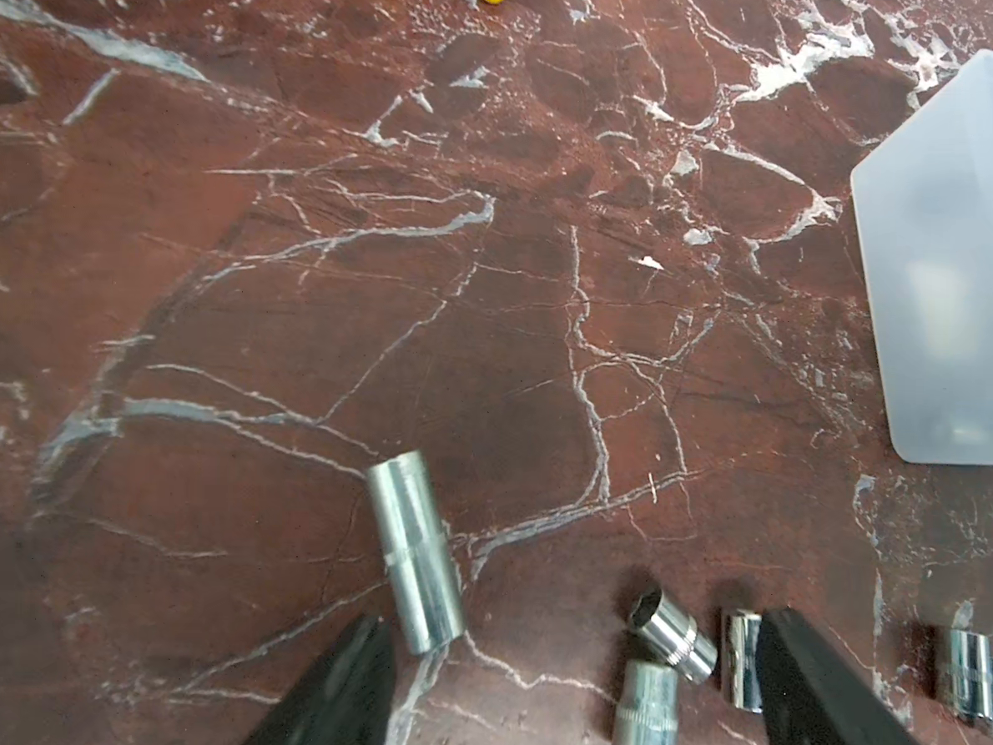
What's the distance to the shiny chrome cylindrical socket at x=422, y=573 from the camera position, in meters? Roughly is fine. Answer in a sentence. The distance from the camera to the shiny chrome cylindrical socket at x=422, y=573 is 0.15 meters.
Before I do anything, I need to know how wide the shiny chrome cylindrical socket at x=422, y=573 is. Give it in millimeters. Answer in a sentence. A grasp on the shiny chrome cylindrical socket at x=422, y=573 requires a jaw opening of about 16 millimeters.
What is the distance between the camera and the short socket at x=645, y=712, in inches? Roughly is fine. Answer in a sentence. From the viewpoint of this photo, the short socket at x=645, y=712 is 6 inches away.
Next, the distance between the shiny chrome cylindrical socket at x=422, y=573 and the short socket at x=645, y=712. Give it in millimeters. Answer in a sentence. The distance from the shiny chrome cylindrical socket at x=422, y=573 to the short socket at x=645, y=712 is 75 millimeters.
